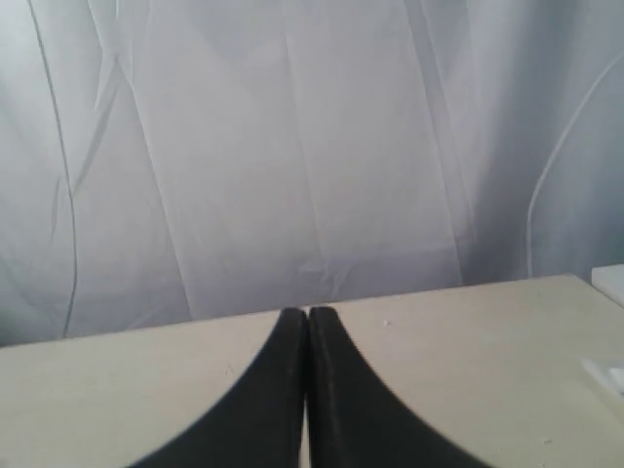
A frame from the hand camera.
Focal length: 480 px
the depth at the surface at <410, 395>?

49.1 cm

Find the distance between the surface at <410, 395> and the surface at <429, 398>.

1.9 cm

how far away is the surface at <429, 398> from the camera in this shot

48.2 cm

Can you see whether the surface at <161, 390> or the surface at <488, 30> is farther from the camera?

the surface at <488, 30>

